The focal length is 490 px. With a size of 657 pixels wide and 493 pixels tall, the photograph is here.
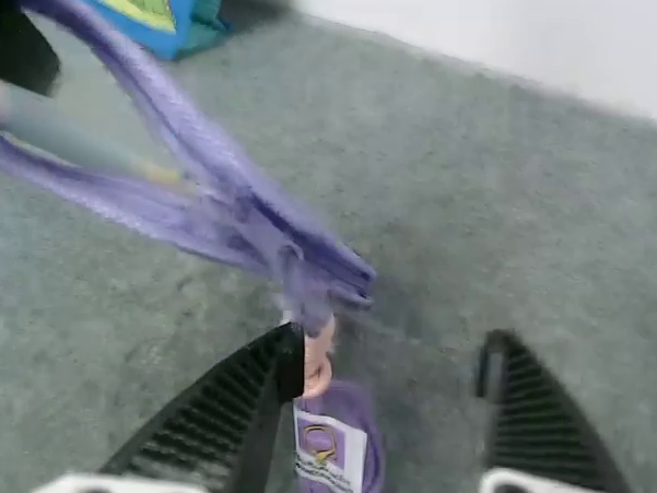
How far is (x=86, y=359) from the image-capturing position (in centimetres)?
27.7

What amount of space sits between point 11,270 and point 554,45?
43.4 centimetres

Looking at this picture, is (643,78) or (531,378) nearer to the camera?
(531,378)

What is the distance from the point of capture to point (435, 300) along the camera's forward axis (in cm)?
28.9

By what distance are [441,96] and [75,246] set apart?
304 mm

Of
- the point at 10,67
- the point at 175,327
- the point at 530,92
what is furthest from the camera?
the point at 530,92

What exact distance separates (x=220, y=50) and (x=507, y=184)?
304mm

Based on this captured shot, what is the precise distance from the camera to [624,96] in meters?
0.39

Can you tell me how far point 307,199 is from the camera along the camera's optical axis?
0.35 m

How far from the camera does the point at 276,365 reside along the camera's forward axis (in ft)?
0.36

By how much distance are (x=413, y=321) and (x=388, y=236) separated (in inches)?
2.56

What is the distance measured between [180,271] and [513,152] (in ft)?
0.83

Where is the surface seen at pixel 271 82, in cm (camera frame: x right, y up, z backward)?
(-5.1, 14.6, -44.1)

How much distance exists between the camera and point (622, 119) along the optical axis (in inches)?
15.28

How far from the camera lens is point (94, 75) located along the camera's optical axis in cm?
45.9

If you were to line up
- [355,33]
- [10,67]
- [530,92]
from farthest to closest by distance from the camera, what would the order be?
[355,33] → [530,92] → [10,67]

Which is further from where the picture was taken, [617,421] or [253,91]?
[253,91]

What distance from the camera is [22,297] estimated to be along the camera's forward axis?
30.6 centimetres

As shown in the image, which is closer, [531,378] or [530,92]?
[531,378]

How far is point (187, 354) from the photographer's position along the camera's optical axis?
27.6cm

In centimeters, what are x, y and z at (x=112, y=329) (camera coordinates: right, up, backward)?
(-12.4, -4.8, -28.8)

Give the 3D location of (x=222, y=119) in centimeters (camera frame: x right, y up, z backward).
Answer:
(-8.7, 10.5, -40.9)

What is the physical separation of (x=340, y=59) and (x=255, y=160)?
0.15 meters
